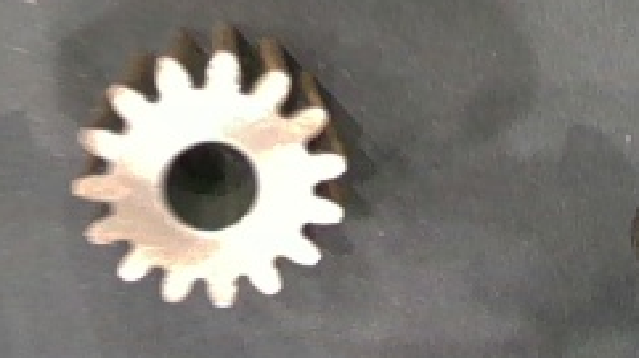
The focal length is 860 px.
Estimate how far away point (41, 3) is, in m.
0.145
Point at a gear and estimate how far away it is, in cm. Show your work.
Position in the image: (210, 118)
Endpoints: (173, 56), (238, 277)
Apparent span = √((238 - 173)² + (277 - 56)²) = 230 px
True span ≈ 3.7 cm
Depth = focal length · true span / apparent span = 860 · 3.7 / 230 = 13.8 cm
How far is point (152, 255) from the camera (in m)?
0.139
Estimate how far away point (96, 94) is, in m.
0.151
